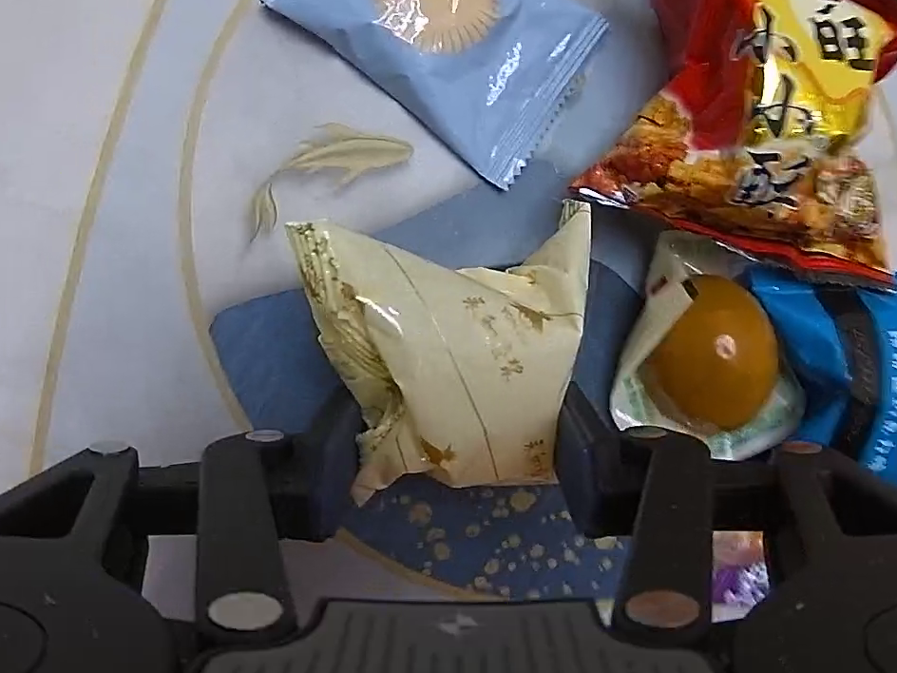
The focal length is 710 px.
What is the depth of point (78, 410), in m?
0.173
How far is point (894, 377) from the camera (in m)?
0.170
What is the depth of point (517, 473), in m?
0.129
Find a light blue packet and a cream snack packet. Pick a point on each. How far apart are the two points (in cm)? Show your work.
Light blue packet: at (481, 50), depth ≈ 19.3 cm
Cream snack packet: at (454, 363), depth ≈ 12.4 cm
Offset in the image plane ≈ 7.4 cm
Depth offset = 19.3 - 12.4 = 6.9 cm
Distance = √(offset in the image plane² + depth offset²) = √(7.4² + 6.9²) = 10.1 cm
